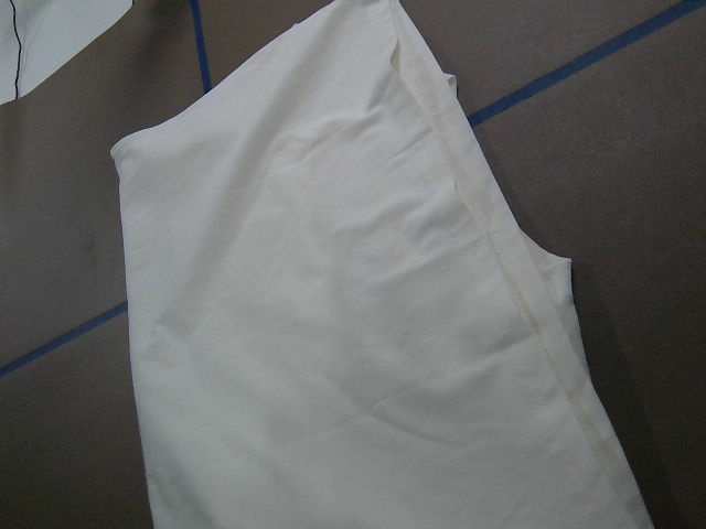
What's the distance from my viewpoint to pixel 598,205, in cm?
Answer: The camera is 30.2 centimetres from pixel 598,205.
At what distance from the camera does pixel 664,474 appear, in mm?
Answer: About 247 millimetres from the camera.
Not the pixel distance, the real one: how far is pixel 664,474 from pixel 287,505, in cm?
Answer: Looks like 21.1 centimetres.
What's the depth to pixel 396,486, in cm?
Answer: The camera is 30.0 centimetres from pixel 396,486.
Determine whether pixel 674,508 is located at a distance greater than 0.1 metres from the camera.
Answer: yes
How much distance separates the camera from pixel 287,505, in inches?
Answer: Around 12.5 inches.
